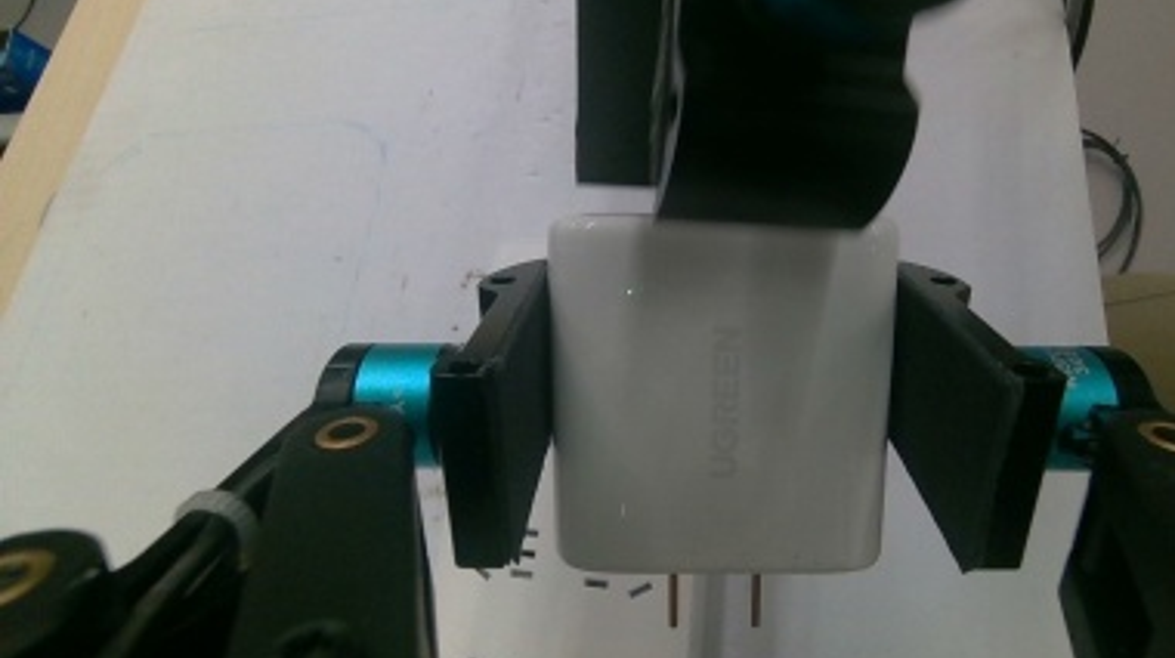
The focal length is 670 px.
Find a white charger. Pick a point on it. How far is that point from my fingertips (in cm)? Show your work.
Where the fingertips would meet: at (713, 350), depth ~ 11.4 cm
White charger: at (722, 341), depth ~ 8.9 cm
Forward = object depth - fingertip depth = 8.9 - 11.4 = -2.5 cm
Right of the fingertips ~ -0.1 cm
Down from the fingertips ~ -0.3 cm
Distance = sqrt(forward**2 + right**2 + down**2) = sqrt((-2.5)**2 + (-0.1)**2 + (-0.3)**2) = 2.5 cm
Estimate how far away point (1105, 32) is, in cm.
95.2
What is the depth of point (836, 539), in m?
0.092
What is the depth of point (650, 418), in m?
0.089
